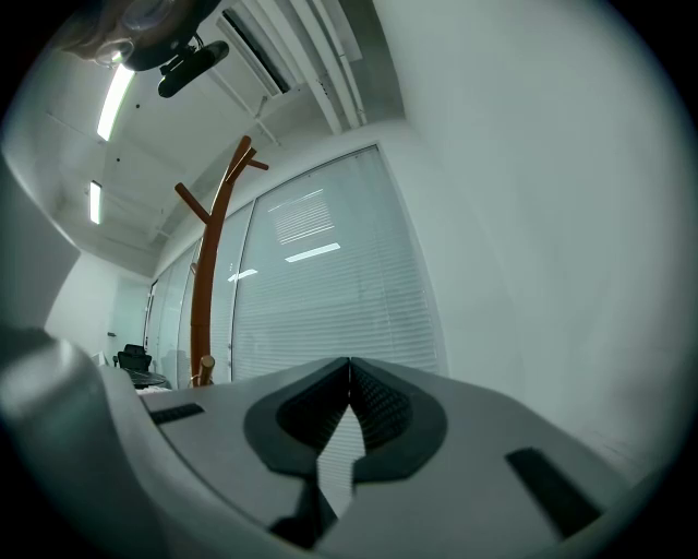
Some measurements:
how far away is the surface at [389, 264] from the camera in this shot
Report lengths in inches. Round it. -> 26 in
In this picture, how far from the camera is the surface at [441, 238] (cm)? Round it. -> 62 cm
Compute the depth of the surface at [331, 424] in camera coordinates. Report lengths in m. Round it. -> 0.08 m
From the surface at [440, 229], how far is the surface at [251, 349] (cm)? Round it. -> 106 cm
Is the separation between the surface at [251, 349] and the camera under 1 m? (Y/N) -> Y
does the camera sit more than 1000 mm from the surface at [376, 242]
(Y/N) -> N
